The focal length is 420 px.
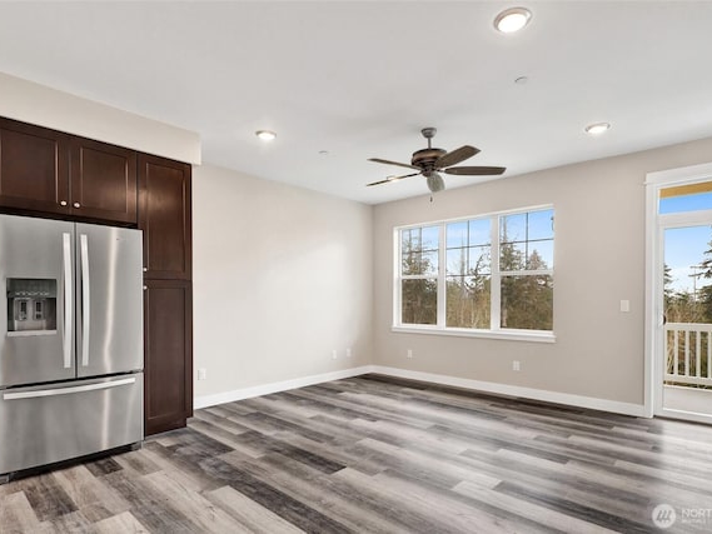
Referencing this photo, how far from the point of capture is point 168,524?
2.41 meters

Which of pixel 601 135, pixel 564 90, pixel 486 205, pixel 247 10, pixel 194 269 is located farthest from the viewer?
pixel 486 205

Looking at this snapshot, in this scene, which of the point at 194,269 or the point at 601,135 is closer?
the point at 601,135

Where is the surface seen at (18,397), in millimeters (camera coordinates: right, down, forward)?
(-2312, 892, 2961)

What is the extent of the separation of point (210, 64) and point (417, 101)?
4.96 ft

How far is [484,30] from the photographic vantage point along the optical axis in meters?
2.41

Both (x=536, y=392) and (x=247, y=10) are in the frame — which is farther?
(x=536, y=392)

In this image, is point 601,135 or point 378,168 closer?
point 601,135

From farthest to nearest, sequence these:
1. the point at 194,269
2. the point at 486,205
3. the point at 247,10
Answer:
the point at 486,205 → the point at 194,269 → the point at 247,10

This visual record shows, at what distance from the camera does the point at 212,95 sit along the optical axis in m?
3.24

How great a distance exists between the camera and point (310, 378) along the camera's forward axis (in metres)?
5.95

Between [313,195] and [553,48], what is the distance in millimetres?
4011

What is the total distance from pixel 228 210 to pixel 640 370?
4825 millimetres

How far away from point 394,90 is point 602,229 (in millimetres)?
2985

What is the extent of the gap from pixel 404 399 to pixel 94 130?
4.12 meters

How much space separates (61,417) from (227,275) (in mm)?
2216

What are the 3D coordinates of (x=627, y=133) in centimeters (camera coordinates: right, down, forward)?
(251, -124, 384)

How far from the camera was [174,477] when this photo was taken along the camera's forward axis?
2989mm

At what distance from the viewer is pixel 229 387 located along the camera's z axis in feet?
16.4

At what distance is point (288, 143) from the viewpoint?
4.19m

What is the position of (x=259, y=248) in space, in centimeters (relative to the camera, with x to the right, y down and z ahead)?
(-121, -24, 538)

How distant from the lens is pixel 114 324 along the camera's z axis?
11.2 ft

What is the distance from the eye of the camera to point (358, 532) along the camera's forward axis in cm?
231
